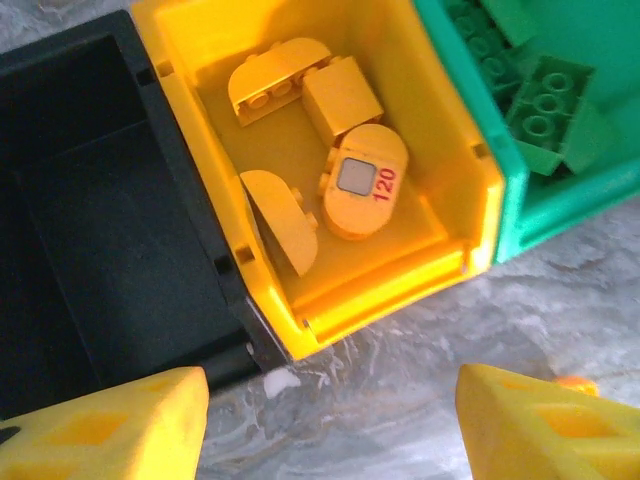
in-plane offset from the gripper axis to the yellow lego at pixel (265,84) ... Left by 0.036 m, up by 0.056 m.
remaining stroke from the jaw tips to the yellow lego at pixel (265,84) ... 0.165 m.
